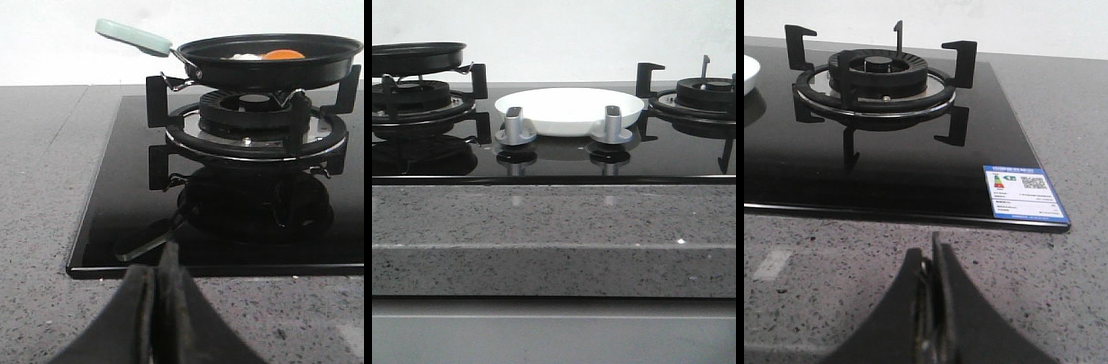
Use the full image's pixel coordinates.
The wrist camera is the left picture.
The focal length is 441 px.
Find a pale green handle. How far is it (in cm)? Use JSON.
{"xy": [133, 35], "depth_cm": 34.8}
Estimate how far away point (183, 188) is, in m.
0.338
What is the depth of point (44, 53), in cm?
68.4
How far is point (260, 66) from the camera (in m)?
0.344
